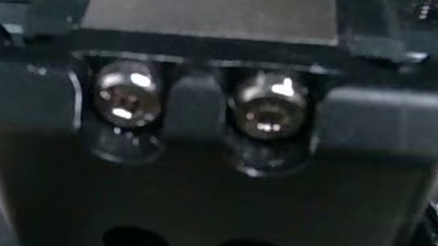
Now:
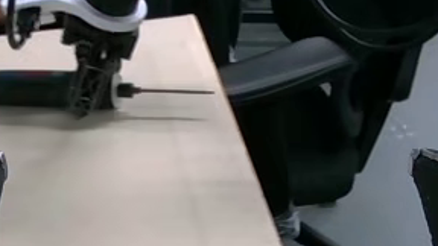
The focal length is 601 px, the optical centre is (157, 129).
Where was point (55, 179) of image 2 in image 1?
out of view
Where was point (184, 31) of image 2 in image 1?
out of view
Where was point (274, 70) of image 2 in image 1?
out of view
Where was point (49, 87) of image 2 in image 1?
out of view
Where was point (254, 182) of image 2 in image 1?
out of view
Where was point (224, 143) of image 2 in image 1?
out of view
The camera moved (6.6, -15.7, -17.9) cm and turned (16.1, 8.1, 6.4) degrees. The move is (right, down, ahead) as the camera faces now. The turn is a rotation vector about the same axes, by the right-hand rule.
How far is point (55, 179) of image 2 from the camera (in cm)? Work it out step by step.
Match in image 1: out of view, so can't triangulate
Depth ≈ 51.1 cm
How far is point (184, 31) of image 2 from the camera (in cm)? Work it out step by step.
Match in image 1: out of view, so can't triangulate
Depth ≈ 72.7 cm
